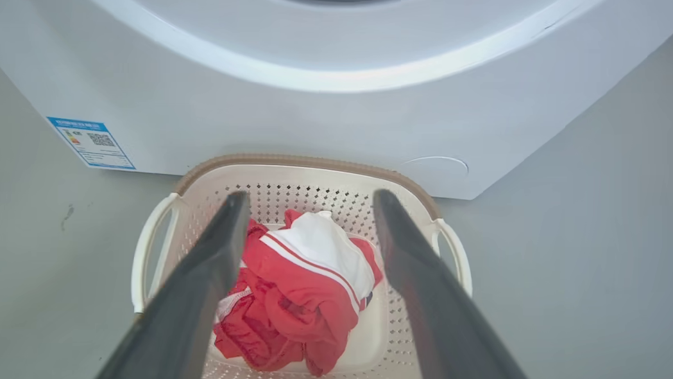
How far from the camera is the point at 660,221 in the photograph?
0.644m

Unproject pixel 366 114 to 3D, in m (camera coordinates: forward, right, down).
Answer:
(0.352, 0.033, -0.084)

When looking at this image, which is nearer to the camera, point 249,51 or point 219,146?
point 249,51

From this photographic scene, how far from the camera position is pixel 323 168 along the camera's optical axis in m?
0.387

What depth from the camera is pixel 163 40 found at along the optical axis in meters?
0.270

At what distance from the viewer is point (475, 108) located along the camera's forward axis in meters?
0.348

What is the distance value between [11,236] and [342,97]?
506 mm

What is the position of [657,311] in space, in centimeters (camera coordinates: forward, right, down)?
(54.1, 54.4, 20.6)

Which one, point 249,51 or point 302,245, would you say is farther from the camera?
point 302,245

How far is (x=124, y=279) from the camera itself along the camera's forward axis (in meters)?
0.416

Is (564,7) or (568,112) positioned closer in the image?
(564,7)

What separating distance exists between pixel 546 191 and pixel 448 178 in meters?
0.287

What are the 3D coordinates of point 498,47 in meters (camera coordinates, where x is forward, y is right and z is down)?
(0.287, 0.145, -0.128)

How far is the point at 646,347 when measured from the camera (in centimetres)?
50.5

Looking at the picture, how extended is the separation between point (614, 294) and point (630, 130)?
0.458 metres

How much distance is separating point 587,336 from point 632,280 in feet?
0.532

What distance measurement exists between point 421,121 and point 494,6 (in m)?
0.129

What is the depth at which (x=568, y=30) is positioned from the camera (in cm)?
26.5

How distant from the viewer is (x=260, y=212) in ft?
1.470

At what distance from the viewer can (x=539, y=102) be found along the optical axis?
1.116 ft

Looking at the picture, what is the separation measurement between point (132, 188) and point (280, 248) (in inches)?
11.18
